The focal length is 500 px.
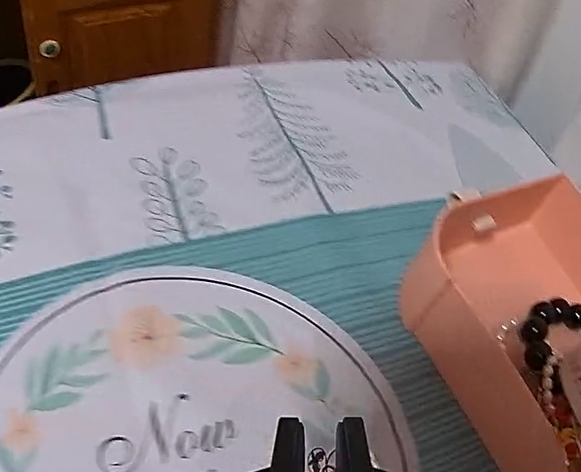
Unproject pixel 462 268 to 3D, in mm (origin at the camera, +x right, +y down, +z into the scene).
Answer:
(97, 17, 267)

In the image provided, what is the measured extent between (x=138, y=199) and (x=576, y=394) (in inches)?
9.17

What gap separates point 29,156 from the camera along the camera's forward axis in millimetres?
271

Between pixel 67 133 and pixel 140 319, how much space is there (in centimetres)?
14.4

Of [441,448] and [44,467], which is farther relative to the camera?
[441,448]

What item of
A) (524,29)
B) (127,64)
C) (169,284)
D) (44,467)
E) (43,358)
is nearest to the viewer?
(44,467)

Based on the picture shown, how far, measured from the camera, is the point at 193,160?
0.944ft

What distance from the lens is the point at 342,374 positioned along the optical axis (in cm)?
21.9

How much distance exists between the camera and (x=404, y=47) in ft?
1.827

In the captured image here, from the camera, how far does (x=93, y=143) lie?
284 millimetres

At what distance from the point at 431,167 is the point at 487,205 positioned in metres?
0.079

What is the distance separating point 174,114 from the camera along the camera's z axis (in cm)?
31.1

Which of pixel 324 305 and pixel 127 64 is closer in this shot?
pixel 324 305

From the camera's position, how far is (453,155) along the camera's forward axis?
33.5 cm

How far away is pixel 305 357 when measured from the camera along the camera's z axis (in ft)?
0.727

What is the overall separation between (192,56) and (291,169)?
0.704 meters

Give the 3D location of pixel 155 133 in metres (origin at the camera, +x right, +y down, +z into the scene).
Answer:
(-0.084, -0.065, 0.297)

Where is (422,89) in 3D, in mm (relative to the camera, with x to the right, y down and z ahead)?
(106, -123, 384)

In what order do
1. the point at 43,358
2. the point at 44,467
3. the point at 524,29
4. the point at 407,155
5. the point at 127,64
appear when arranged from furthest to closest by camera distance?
1. the point at 127,64
2. the point at 524,29
3. the point at 407,155
4. the point at 43,358
5. the point at 44,467

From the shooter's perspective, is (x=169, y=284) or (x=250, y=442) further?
(x=169, y=284)

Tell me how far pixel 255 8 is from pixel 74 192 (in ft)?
1.913

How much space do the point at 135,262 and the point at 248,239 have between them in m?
0.059

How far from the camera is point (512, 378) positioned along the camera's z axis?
18.1 centimetres
